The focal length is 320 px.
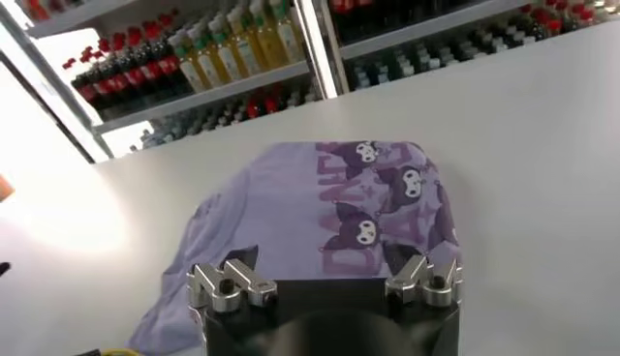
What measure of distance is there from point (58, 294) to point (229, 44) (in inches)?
34.79

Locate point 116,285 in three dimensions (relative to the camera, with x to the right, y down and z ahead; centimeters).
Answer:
(-21.8, 11.5, 35.2)

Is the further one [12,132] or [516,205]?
[12,132]

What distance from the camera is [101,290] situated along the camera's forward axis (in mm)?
355

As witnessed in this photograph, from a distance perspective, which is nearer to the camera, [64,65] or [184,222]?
[184,222]

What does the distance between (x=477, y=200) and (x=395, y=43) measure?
0.832 meters

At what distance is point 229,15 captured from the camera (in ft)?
3.294

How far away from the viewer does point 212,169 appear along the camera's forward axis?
0.487 meters

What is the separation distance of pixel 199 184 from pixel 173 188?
47 millimetres

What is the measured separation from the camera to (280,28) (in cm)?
99.3

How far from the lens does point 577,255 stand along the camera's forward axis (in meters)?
0.222

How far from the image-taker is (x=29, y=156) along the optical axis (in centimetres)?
222.8

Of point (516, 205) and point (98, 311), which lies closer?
point (516, 205)

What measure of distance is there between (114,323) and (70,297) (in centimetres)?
10.0

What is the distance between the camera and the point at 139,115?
3.901 feet

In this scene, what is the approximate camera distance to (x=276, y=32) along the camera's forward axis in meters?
1.009

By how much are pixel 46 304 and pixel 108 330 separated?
12.7 centimetres

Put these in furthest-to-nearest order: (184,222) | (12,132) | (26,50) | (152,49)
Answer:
(12,132), (26,50), (152,49), (184,222)

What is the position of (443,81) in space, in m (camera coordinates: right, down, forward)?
(0.191, -0.148, 0.473)

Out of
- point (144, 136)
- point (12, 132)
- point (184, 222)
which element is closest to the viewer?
point (184, 222)

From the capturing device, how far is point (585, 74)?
1.240 ft

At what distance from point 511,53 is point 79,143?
4.579 ft

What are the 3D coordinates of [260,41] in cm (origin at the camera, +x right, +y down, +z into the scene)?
(-17.3, -45.4, 103.2)
